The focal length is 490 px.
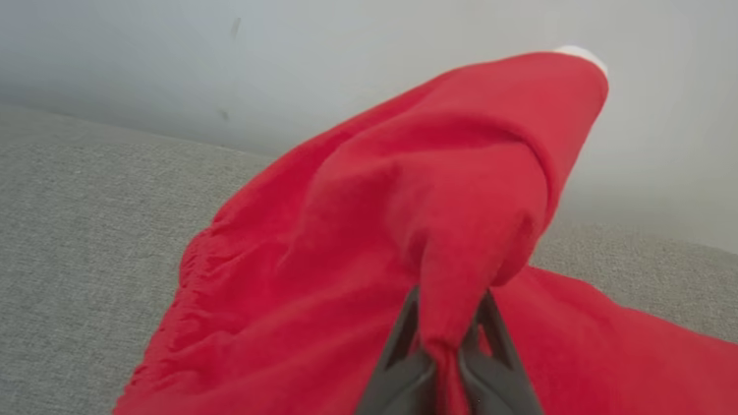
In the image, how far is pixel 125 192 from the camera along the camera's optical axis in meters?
0.209

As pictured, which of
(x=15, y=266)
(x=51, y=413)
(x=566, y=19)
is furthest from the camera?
(x=566, y=19)

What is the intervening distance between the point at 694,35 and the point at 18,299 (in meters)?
0.386

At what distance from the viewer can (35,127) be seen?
22.7 cm

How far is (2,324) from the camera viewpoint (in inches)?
6.74

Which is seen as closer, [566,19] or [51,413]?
[51,413]

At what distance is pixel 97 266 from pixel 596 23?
317 mm

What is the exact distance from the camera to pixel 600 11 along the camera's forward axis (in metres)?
0.316

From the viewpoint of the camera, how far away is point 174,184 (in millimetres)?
214

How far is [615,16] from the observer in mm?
316

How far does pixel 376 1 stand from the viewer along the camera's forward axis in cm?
35.9

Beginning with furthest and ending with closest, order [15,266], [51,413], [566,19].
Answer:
[566,19] > [15,266] > [51,413]

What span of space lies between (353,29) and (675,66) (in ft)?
0.766

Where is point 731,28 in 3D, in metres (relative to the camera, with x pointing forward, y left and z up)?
(0.294, -0.237, 0.122)

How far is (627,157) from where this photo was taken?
1.338 feet

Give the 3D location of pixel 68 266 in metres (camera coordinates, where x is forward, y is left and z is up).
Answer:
(0.186, 0.103, -0.021)

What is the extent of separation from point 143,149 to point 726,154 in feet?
1.367

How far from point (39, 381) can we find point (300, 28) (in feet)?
0.986

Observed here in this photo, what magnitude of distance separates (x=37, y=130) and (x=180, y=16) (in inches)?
8.83

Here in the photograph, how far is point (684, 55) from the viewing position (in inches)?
12.52

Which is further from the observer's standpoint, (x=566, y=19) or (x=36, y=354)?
(x=566, y=19)

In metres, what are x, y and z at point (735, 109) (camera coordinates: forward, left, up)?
(0.333, -0.277, 0.079)
